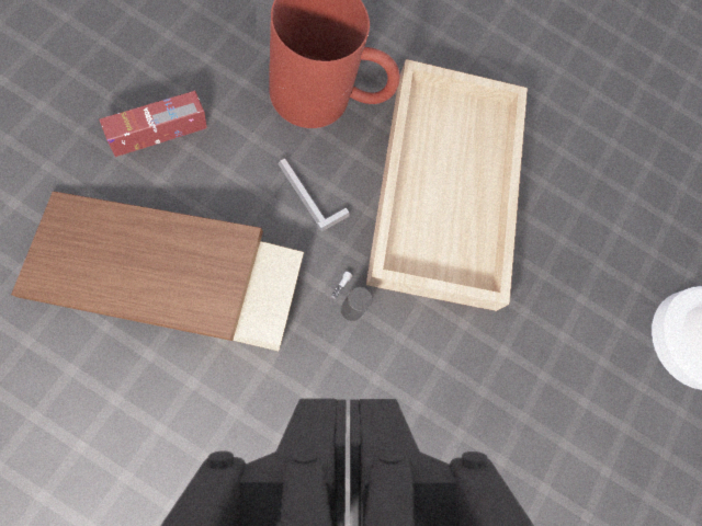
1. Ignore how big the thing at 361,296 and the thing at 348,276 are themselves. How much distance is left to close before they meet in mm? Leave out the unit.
7
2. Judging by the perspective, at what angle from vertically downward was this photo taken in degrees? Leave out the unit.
18
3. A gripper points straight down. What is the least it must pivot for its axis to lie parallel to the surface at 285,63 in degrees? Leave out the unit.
0
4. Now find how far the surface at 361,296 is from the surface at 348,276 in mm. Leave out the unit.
43
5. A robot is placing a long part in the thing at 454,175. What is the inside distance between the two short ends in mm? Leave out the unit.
193
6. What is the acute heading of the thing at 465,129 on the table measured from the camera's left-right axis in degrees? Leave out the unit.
81
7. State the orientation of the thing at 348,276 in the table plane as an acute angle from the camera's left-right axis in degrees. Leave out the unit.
58
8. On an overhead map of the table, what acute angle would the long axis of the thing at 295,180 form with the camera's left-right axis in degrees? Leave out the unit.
57
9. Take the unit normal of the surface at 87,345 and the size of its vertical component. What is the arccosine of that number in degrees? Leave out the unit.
0
